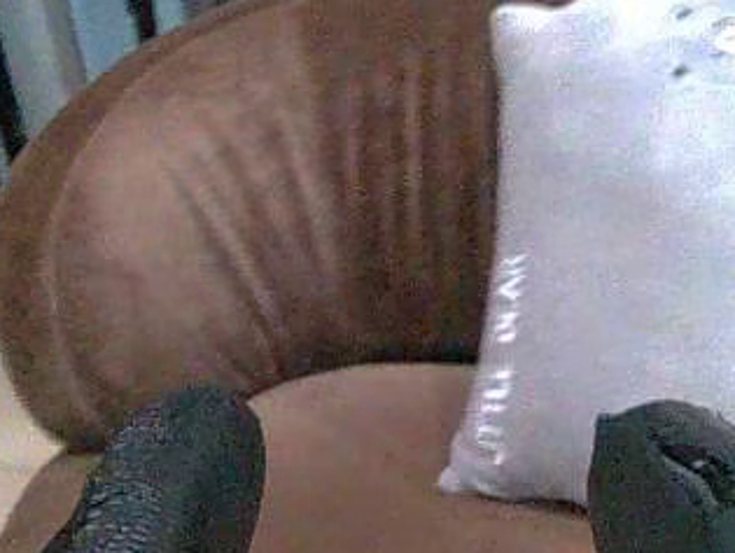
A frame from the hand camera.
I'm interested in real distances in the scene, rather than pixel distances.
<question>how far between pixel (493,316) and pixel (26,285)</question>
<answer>0.387 meters</answer>
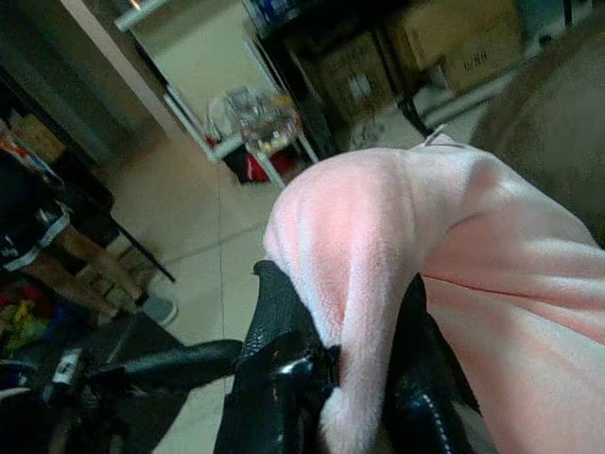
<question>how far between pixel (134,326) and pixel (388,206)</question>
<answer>1.298 meters</answer>
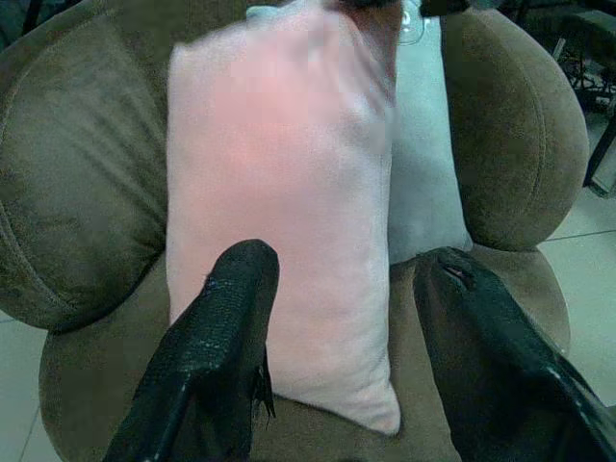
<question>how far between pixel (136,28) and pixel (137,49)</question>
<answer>0.032 meters</answer>
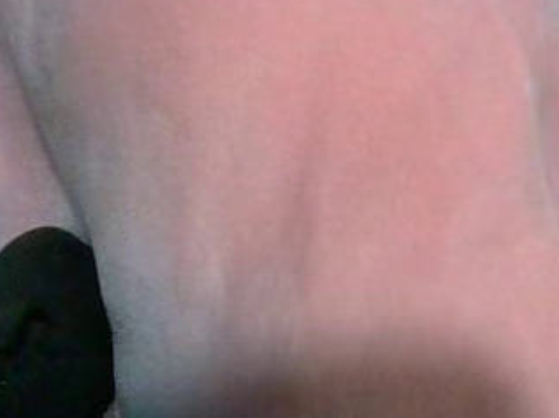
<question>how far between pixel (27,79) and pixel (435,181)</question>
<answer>0.050 meters</answer>
